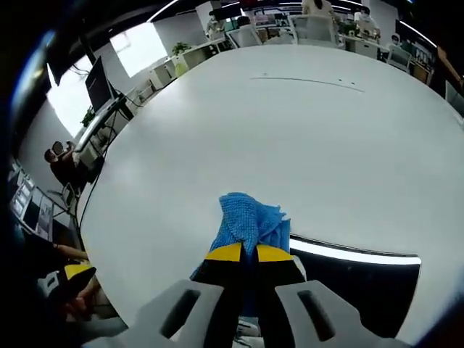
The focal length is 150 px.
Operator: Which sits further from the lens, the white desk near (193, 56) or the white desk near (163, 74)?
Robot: Comparing the white desk near (163, 74) with the white desk near (193, 56), the object at greater depth is the white desk near (163, 74).
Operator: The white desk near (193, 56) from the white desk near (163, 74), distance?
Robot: Taking depth into account, the white desk near (193, 56) and the white desk near (163, 74) are 116.1 centimetres apart.
